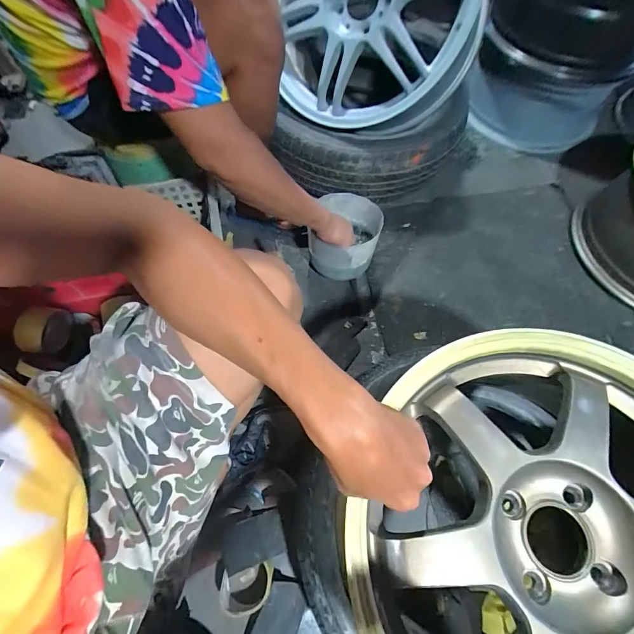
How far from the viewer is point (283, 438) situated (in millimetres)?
613

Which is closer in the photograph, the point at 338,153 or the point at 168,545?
the point at 168,545

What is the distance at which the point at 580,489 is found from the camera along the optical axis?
1.268 ft

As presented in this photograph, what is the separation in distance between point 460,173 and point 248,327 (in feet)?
3.191

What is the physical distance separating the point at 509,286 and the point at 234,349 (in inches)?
30.76

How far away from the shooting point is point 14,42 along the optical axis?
539 mm

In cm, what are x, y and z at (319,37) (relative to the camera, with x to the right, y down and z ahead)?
(0.6, -60.7, 76.6)

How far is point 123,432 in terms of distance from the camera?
32.5cm

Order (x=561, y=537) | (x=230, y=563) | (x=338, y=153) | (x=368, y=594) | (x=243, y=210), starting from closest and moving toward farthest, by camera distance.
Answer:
1. (x=368, y=594)
2. (x=230, y=563)
3. (x=561, y=537)
4. (x=338, y=153)
5. (x=243, y=210)

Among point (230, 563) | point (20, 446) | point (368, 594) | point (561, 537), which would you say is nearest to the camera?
point (20, 446)

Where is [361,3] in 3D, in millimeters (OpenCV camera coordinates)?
(118, -838, 945)

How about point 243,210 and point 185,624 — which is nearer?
point 185,624

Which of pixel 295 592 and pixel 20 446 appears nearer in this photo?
pixel 20 446

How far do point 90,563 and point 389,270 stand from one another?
0.747 meters

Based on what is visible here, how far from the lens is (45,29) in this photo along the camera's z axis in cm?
50.3

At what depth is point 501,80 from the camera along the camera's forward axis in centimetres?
94.2

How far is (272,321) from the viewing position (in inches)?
10.71

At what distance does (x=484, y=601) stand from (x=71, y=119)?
1153 millimetres

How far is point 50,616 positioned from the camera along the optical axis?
25.7 cm

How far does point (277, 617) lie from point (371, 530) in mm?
342

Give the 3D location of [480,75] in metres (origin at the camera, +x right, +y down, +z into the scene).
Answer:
(0.446, -0.658, 0.964)

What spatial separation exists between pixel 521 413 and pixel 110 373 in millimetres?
608

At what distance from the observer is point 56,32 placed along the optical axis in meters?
0.507
